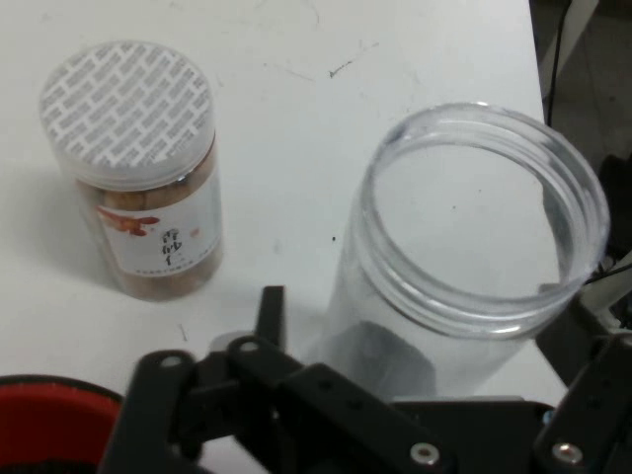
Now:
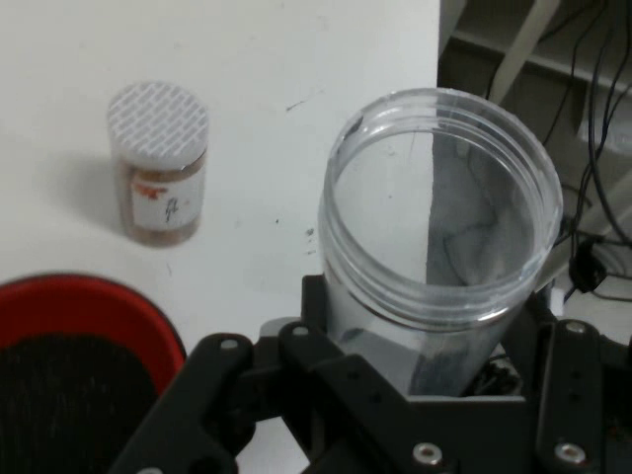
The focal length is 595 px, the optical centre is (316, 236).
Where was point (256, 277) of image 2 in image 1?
[313, 330]
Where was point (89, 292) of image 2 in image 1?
[47, 405]
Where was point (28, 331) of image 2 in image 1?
out of view
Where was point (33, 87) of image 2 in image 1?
out of view
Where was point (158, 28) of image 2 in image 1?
out of view
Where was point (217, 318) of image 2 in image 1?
hidden
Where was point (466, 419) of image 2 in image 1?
on the gripper
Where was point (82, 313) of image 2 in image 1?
[44, 434]
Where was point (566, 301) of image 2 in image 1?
out of view
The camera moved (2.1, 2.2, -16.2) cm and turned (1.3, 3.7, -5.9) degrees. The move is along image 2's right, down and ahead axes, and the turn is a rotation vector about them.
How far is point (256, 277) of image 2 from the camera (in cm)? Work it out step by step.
Same point in image 1: (313, 330)
Lens distortion: small
Without the rotation = (313, 330) rotated by (-1.3, -3.7, 5.9) degrees = (264, 341)
Shift in y = 341 - 277 = 64 px
Pixels from centre = 341 - 236 = 105 px
Depth = (focal length * move down - pixels from centre * move ahead) / shift = (595 * 2.2 - 105 * (-16.2)) / 64 = (1309 - (-1701)) / 64 = 3010 / 64 = 47.0 cm
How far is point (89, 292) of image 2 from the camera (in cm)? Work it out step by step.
Same point in image 1: (47, 405)
Lens distortion: small
Without the rotation = (47, 405) rotated by (-1.3, -3.7, 5.9) degrees = (-20, 394)
Shift in x = -20 - 89 = -109 px
Pixels from centre = -20 - 316 = -336 px
Depth = (focal length * move right - pixels from centre * move ahead) / shift = (595 * 2.1 - (-336) * (-16.2)) / (-109) = (1249.5 - 5443.2) / (-109) = -4193.7 / (-109) = 38.5 cm
